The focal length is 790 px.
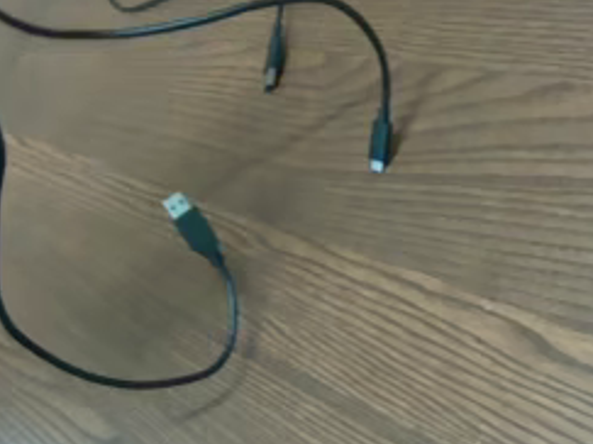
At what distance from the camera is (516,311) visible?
36.4cm

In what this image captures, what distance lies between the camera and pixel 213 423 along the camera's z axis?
45.4 centimetres

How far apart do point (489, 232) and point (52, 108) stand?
1.688 feet

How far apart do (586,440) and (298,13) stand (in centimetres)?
37.2

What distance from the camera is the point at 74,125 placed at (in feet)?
2.390

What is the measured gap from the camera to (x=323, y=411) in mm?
409

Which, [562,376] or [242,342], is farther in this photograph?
[242,342]

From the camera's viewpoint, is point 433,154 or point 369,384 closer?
point 369,384

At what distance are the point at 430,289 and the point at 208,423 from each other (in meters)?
0.157

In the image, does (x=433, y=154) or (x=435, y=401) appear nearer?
(x=435, y=401)

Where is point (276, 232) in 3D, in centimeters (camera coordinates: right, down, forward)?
(-1.2, 0.8, 49.2)

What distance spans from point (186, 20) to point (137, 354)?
296mm

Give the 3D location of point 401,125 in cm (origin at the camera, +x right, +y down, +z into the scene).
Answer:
(6.1, -5.5, 46.5)

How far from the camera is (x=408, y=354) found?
15.39 inches

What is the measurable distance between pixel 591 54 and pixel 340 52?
177 mm

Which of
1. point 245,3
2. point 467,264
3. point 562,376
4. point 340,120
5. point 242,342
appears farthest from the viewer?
point 245,3

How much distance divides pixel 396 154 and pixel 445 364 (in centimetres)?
13.5

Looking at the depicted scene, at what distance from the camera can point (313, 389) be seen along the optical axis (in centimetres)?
41.9

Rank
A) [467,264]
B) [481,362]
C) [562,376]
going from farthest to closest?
1. [467,264]
2. [481,362]
3. [562,376]

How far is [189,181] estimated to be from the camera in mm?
575

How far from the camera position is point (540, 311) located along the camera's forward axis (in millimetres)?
356

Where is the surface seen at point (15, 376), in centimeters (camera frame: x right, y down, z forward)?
(-21.7, 12.1, 61.0)

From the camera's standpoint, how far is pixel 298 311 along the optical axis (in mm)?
450
